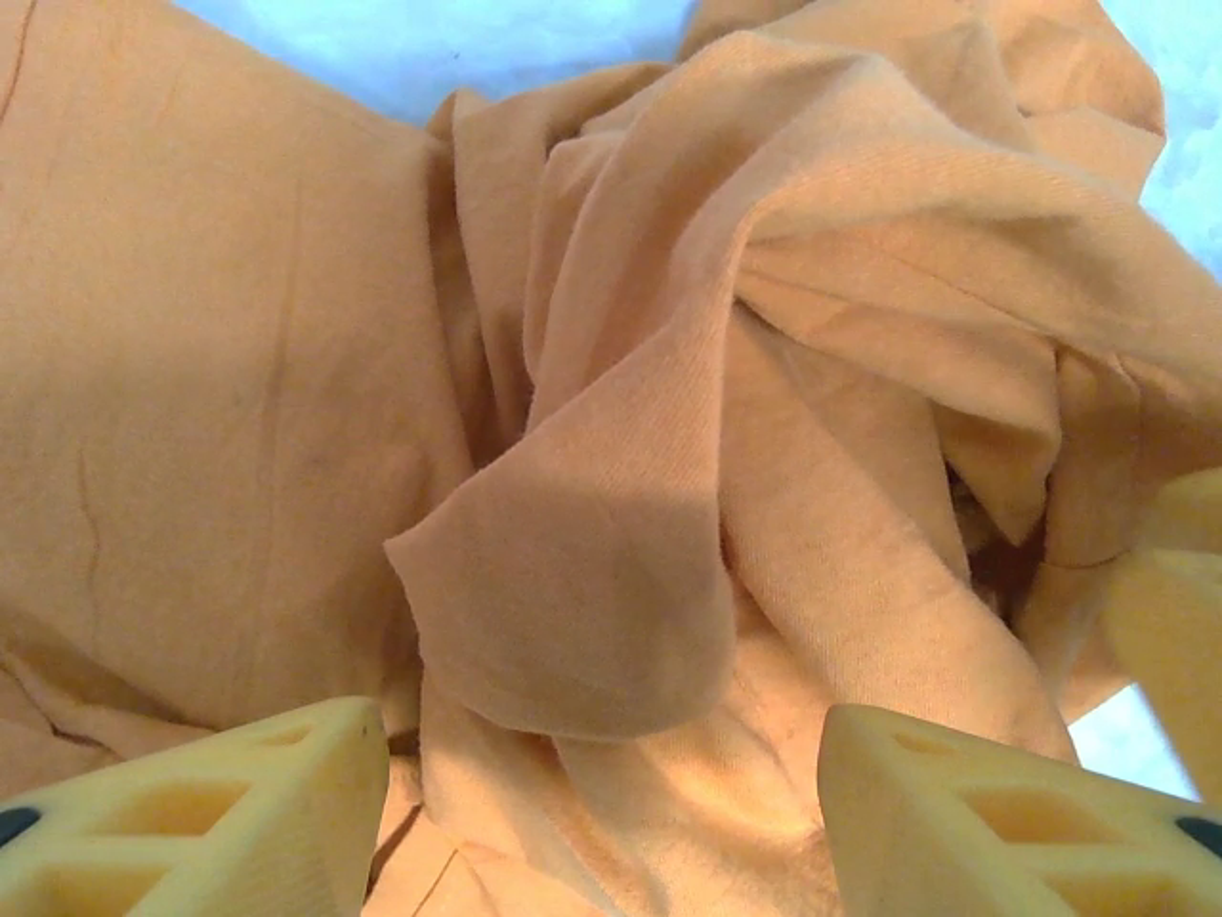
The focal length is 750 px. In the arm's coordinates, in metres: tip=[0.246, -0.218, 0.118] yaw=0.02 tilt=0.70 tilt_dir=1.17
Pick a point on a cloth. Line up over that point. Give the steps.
Cloth: pixel (621, 419)
Going straight down, the gripper lands at: (546, 708)
Gap right in the picture ≈ 0.001 m
Gap up in the picture ≈ 0.041 m
Picture right, in the arm's axes = (cos(yaw), sin(yaw)) = (cos(0.02), sin(0.02)) = (1.000, 0.020)
Picture up, in the arm's axes = (-sin(yaw), cos(yaw)) = (-0.020, 1.000)
Move = gap right · picture right + gap up · picture up = 0.001 · (1.000, 0.020) + 0.041 · (-0.020, 1.000) = (0.000, 0.041) m
New position = tip + move = (0.246, -0.218) + (0.000, 0.041) = (0.246, -0.177) m
Distance to move = √(0.000² + 0.041²) = 0.041 m
Already lined up (within 0.02 m)? 0.041 ≥ 0.02, so no
